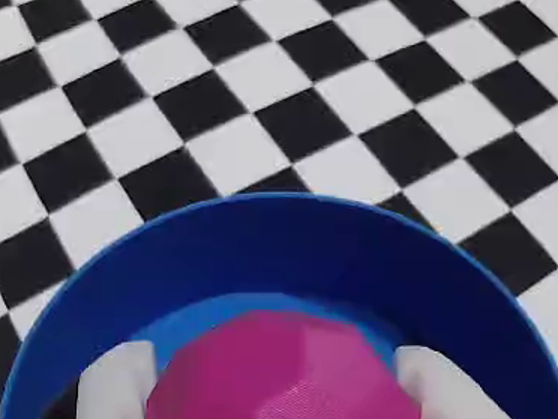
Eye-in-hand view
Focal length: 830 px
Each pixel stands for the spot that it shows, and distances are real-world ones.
The distance from pixel (225,388) to pixel (338,214) is 6.7 cm.
Pixel (63,347) is at a depth of 15.0 cm.
Between pixel (555,162) and pixel (272,358), the object deeper in the scene is pixel (555,162).
When pixel (486,277) and pixel (309,134) are compared by distance to the camera, the closer is pixel (486,277).
Measured from the camera, pixel (338,214) is 15.6 cm away.
